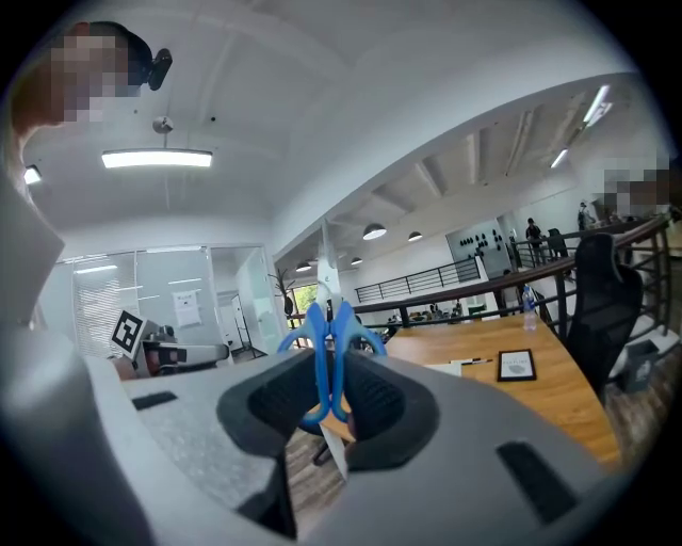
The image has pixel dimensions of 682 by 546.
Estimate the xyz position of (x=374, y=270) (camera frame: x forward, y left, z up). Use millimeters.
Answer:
(7910, -2087, 79)

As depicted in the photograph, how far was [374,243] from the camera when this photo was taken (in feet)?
24.546

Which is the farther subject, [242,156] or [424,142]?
[242,156]

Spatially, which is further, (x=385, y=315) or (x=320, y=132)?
(x=385, y=315)

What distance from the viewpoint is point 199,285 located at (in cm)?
195.7

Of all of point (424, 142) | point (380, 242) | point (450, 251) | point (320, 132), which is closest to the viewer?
point (424, 142)

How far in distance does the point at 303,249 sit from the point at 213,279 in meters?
4.022

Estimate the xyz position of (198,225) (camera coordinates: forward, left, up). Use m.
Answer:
(2.128, 2.200, 0.762)

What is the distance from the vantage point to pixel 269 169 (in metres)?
2.480

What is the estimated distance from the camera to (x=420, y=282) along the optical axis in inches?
259.34

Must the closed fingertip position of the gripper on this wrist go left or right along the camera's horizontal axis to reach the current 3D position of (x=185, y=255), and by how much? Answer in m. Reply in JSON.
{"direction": "left", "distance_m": 2.207}

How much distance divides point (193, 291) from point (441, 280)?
7775 mm

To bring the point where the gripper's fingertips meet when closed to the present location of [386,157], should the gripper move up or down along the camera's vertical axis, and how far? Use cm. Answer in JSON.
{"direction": "up", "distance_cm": 113.4}

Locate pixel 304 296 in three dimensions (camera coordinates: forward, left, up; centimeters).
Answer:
(690.7, 125.9, -109.8)

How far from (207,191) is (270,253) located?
5.486ft

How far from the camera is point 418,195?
5173 millimetres

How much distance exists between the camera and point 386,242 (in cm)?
718.7

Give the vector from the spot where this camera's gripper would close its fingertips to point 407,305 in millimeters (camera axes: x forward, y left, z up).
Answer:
(1260, -685, -253)

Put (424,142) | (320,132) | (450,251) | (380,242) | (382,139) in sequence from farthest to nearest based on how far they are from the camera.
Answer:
(380,242) > (450,251) > (320,132) > (382,139) > (424,142)

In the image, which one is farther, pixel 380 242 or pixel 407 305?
pixel 380 242

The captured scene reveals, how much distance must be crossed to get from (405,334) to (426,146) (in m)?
1.579

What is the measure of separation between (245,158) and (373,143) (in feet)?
6.732

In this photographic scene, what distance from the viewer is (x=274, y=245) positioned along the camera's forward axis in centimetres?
290.4

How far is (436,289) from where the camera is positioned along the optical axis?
6.192 metres

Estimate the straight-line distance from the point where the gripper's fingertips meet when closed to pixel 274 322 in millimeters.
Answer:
2947

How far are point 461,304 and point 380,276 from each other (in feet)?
12.594

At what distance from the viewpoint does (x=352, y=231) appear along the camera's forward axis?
646.5 centimetres
